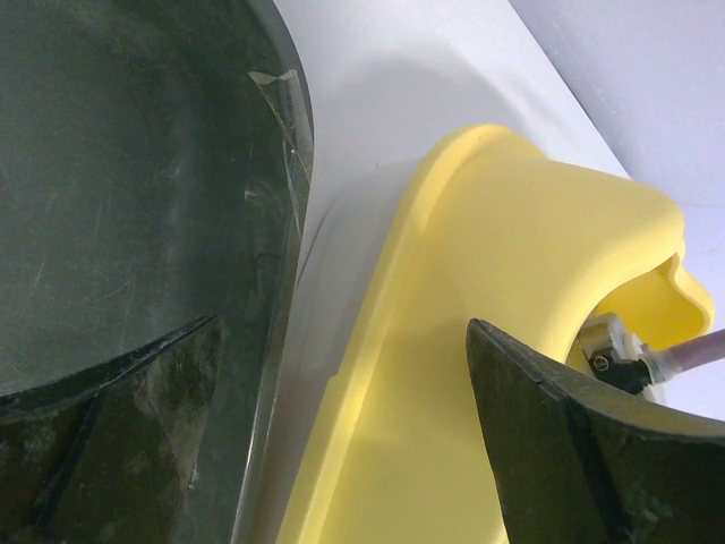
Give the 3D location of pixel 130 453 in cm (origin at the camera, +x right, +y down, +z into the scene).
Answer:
(-3.7, 2.9, 7.0)

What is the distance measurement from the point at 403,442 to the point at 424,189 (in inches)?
3.81

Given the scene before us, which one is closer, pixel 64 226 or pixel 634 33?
pixel 64 226

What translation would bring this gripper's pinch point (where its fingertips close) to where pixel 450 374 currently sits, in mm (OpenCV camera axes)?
(30, 17, 8)

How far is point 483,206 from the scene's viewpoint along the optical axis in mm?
169

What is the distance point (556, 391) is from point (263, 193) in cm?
11.1

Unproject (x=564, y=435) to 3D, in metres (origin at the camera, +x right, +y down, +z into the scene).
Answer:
(0.044, 0.035, 0.095)

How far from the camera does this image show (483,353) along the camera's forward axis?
0.14m

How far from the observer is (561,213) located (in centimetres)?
15.6

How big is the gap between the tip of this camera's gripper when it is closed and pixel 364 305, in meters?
0.03

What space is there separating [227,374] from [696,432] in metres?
0.14

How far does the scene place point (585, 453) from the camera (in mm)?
88

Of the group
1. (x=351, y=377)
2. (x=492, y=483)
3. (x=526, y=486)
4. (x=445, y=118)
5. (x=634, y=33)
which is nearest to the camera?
(x=526, y=486)

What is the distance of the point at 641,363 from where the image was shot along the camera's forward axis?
0.17 m

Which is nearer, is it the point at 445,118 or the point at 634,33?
the point at 445,118

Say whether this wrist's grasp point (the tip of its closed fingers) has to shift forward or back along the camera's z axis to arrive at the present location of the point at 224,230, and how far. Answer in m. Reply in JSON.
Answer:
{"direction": "forward", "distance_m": 0.021}

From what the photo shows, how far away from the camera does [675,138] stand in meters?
0.48

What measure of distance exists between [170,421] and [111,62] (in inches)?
5.12

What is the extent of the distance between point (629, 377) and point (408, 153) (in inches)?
7.11

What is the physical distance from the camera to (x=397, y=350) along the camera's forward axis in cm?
16.8

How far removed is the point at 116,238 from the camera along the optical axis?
0.17 meters

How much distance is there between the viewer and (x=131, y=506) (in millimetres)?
76

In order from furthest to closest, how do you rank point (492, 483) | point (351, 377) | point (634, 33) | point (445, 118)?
1. point (634, 33)
2. point (445, 118)
3. point (351, 377)
4. point (492, 483)

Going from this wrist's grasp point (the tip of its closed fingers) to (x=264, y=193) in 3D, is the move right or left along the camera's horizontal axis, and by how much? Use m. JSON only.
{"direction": "left", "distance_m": 0.035}

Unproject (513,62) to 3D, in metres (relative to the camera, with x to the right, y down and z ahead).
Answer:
(0.122, -0.169, 0.351)

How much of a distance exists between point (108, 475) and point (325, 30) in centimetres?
22.3

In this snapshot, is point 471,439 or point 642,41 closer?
point 471,439
